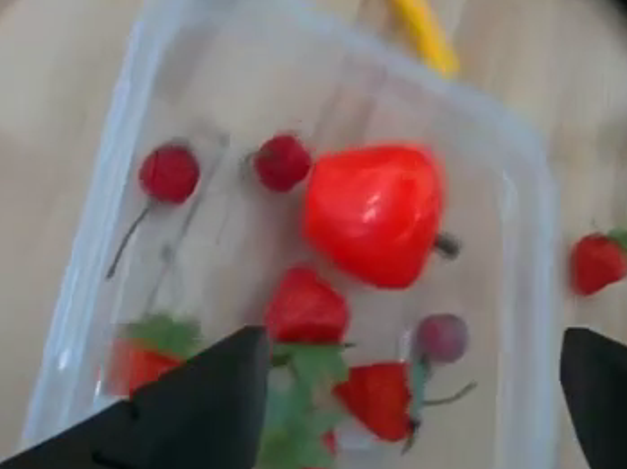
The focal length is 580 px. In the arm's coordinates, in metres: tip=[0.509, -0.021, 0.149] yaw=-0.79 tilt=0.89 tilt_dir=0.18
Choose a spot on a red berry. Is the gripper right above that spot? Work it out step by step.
Red berry: at (281, 160)
Going straight down, the gripper lands at: (188, 403)
Error right in the picture ≈ 0.017 m
Error up in the picture ≈ 0.091 m
Picture right, in the arm's axes = (cos(yaw), sin(yaw)) = (cos(-0.79), sin(-0.79)) = (0.704, -0.710)
Picture up, in the arm's axes = (-sin(yaw), cos(yaw)) = (0.710, 0.704)
Move = error right · picture right + error up · picture up = 0.017 · (0.704, -0.710) + 0.091 · (0.710, 0.704) = (0.077, 0.052) m
Goal = tip + move = (0.509, -0.021) + (0.077, 0.052) = (0.586, 0.031) m
Distance to move = √(0.077² + 0.052²) = 0.093 m
Lined up (within 0.02 m)? 0.093 ≥ 0.02, so no
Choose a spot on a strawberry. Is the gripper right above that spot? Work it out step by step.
Strawberry: at (604, 252)
Going straight down, the gripper lands at: (188, 403)
Error right in the picture ≈ 0.220 m
Error up in the picture ≈ 0.093 m
Picture right, in the arm's axes = (cos(yaw), sin(yaw)) = (cos(-0.79), sin(-0.79)) = (0.704, -0.710)
Picture up, in the arm's axes = (-sin(yaw), cos(yaw)) = (0.710, 0.704)
Move = error right · picture right + error up · picture up = 0.220 · (0.704, -0.710) + 0.093 · (0.710, 0.704) = (0.221, -0.091) m
Goal = tip + move = (0.509, -0.021) + (0.221, -0.091) = (0.730, -0.112) m
Distance to move = √(0.221² + (-0.091)²) = 0.239 m
Lined up (within 0.02 m)? 0.239 ≥ 0.02, so no
